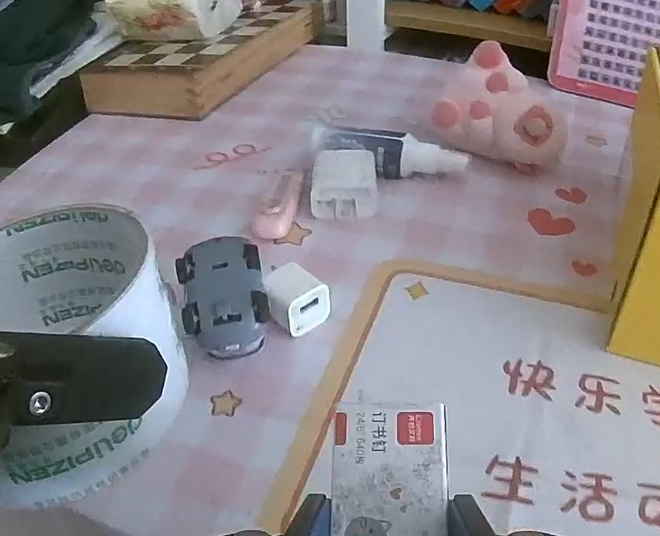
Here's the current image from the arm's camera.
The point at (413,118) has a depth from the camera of 54.3cm.
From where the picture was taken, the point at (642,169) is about 32.0cm away.
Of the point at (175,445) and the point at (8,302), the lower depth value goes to the point at (8,302).
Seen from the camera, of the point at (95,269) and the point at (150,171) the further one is the point at (150,171).
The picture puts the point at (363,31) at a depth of 69.1cm.
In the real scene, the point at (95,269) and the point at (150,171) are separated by 32.2cm, point to point.
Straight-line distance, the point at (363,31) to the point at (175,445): 55.7cm.
